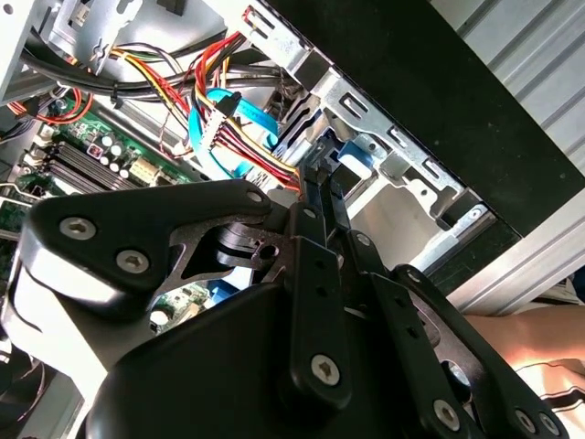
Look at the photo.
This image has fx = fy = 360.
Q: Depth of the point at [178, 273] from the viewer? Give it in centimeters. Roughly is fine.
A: ~10 centimeters
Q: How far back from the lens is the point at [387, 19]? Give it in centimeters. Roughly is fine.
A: ~12 centimeters
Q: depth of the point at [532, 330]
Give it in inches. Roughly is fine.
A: ~17 inches
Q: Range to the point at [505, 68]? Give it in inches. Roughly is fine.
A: ~12 inches
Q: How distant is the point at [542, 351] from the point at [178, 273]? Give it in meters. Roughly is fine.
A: ~0.47 meters
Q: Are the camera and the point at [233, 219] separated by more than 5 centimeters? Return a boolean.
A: True
